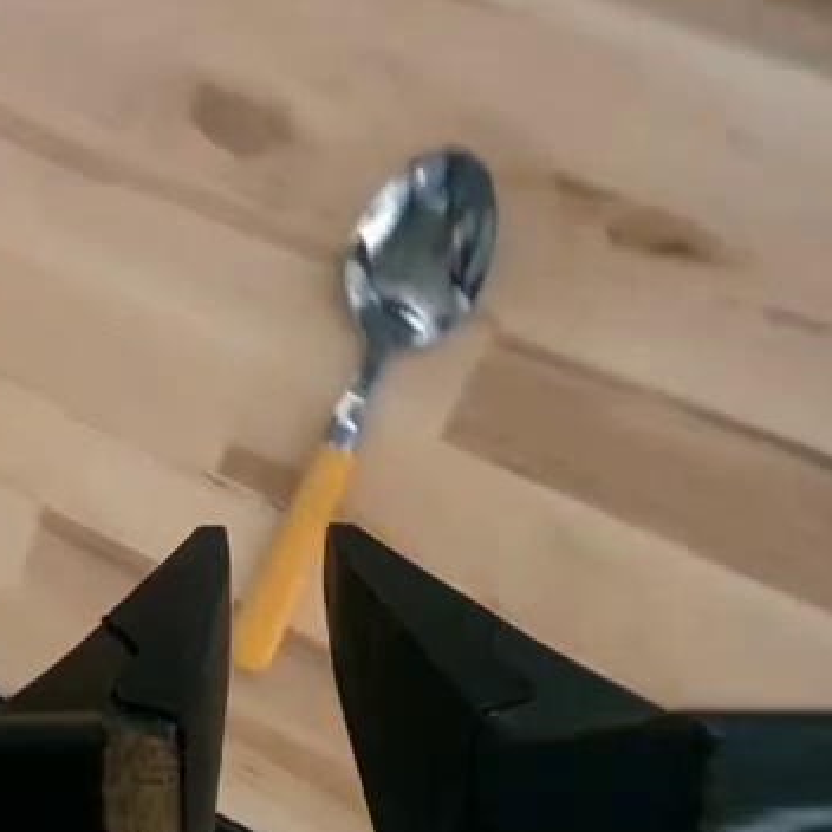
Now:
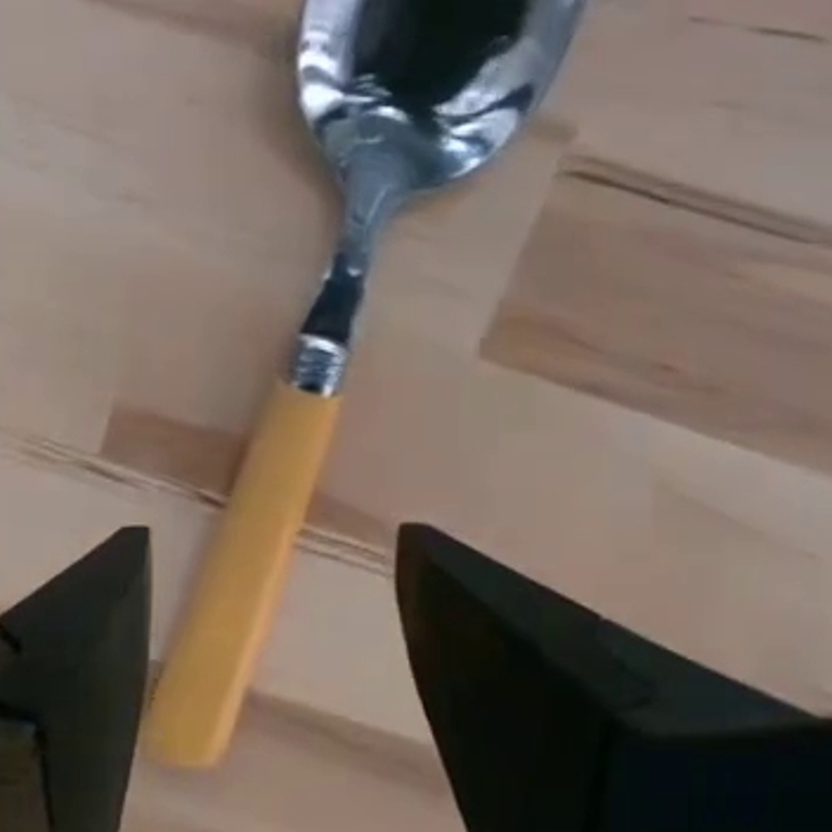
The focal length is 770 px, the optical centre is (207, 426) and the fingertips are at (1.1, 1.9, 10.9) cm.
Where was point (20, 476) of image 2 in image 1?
[169, 478]
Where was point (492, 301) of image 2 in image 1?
[448, 410]
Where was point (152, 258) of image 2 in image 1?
[257, 364]
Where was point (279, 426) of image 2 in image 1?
[319, 467]
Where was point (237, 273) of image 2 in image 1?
[304, 378]
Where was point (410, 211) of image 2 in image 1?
[404, 354]
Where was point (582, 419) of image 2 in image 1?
[496, 481]
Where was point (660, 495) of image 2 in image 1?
[547, 531]
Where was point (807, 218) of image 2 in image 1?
[636, 382]
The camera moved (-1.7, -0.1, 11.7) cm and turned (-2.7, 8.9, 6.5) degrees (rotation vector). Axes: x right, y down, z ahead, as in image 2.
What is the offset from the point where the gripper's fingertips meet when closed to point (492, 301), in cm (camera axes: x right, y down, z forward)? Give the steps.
Same point in image 1: (448, 410)
Lens distortion: small
Corrected for the turn = (448, 410) rotated by (2.7, -8.9, -6.5) degrees = (317, 355)
Shift in x = 317 − 492 = -175 px
Pixels from centre = 317 − 207 = 110 px
Depth = (focal length × move right − pixels from centre × move ahead) / shift = (770 × (-1.7) − 110 × 11.7) / (-175) = (-1309 − 1287) / (-175) = -2596 / (-175) = 14.8 cm
Right of the camera = (x − centre x) × depth / focal length = (492 − 207) × 14.8 / 770 = 5.5 cm
Down from the camera = (y − centre y) × depth / focal length = (301 − 426) × 14.8 / 770 = -2.4 cm
From the fingertips = (right, down, depth) − fingertips = (5.5, -2.4, 14.8) − (1.1, 1.9, 10.9) = (4.4, -4.3, 3.9) cm
Between the fingers? no
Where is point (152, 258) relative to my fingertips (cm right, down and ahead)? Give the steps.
Same point in image 1: (257, 364)
Lens distortion: small
Corrected for the turn = (257, 364) rotated by (2.7, -8.9, -6.5) degrees = (128, 329)
Shift in y = 329 − 258 = 71 px
Pixels from centre = 329 − 426 = -97 px
Depth = (focal length × move down − pixels from centre × move ahead) / shift = (770 × (-0.1) − (-97) × 11.7) / 71 = (-77 − (-1134.9)) / 71 = 1057.9 / 71 = 14.9 cm
Right of the camera = (x − centre x) × depth / focal length = (152 − 207) × 14.9 / 770 = -1.1 cm
Down from the camera = (y − centre y) × depth / focal length = (258 − 426) × 14.9 / 770 = -3.3 cm
From the fingertips = (right, down, depth) − fingertips = (-1.1, -3.3, 14.9) − (1.1, 1.9, 10.9) = (-2.2, -5.2, 4.0) cm
Between the fingers? no
